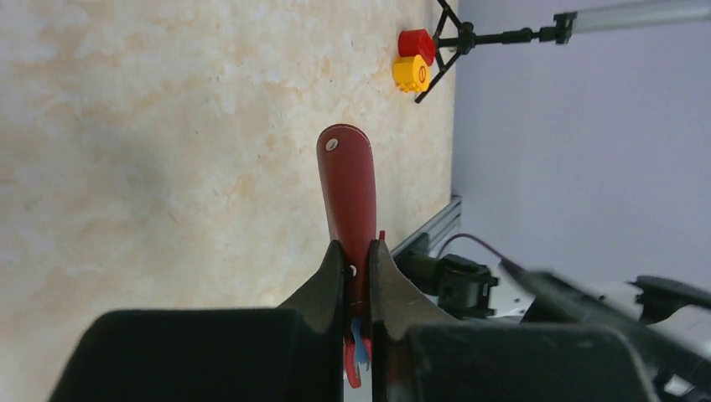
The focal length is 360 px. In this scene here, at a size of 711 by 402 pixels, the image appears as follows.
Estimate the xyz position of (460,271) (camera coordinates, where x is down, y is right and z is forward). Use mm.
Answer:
(104, 147, 535)

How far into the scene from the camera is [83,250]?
0.711 ft

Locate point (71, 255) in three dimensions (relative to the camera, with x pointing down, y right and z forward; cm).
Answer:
(3.2, -17.2, 21.2)

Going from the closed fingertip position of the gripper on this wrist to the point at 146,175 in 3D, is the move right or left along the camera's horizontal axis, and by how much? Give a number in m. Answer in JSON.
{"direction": "left", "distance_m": 0.145}

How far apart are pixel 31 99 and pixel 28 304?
4.39 inches

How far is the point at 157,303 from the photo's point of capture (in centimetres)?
26.2

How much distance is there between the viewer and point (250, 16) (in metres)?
0.295

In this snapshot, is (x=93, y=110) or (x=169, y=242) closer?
(x=93, y=110)

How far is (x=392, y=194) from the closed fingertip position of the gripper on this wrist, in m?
0.416

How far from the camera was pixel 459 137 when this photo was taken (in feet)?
2.661

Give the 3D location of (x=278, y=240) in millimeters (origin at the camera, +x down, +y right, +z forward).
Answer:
(40, -82, 361)

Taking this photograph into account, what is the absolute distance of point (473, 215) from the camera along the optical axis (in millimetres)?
855

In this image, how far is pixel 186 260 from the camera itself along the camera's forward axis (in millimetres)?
277

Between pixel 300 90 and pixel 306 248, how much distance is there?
0.166 meters

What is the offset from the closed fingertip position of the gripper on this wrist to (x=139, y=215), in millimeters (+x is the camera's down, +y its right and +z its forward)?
(-9, -149, 93)

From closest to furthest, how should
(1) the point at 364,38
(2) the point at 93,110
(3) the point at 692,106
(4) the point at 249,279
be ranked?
(2) the point at 93,110 < (4) the point at 249,279 < (1) the point at 364,38 < (3) the point at 692,106

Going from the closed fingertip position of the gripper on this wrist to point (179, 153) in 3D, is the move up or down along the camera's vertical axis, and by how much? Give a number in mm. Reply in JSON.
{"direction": "up", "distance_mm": 54}

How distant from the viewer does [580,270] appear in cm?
76.1

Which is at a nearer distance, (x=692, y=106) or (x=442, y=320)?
(x=442, y=320)

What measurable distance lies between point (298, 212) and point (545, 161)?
22.52 inches

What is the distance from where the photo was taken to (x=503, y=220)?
0.818m

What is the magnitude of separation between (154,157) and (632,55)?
2.419ft

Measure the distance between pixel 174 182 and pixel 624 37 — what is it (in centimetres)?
72.7

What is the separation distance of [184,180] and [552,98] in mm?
678

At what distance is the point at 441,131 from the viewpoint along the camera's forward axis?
2.312 feet

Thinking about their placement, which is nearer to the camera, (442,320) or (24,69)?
(442,320)

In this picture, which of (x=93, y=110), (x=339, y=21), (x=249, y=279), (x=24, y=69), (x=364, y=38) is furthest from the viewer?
(x=364, y=38)
